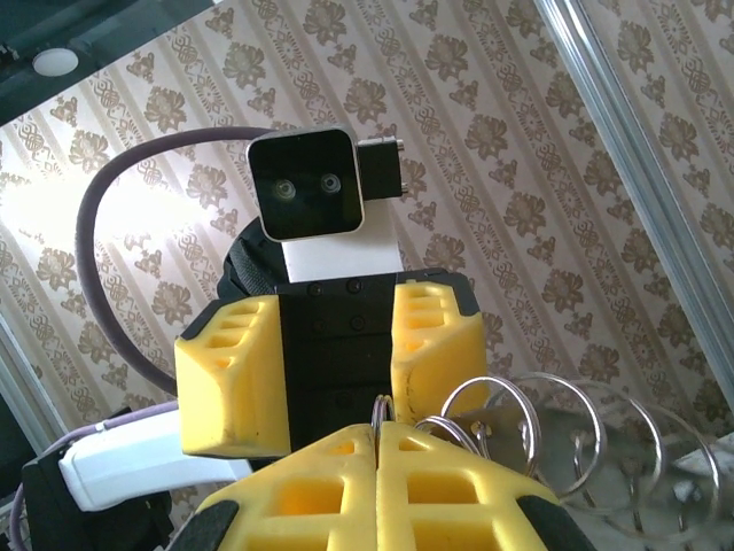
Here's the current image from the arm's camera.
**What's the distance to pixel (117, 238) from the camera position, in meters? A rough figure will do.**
It's 0.71m away.

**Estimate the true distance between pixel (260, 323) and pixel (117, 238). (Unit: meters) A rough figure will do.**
0.68m or so.

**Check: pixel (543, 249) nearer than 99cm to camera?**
Yes.

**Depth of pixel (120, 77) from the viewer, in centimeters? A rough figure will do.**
It's about 69cm away.

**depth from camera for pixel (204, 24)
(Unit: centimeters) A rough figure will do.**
Approximately 68cm.

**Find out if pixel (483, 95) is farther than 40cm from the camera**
Yes.

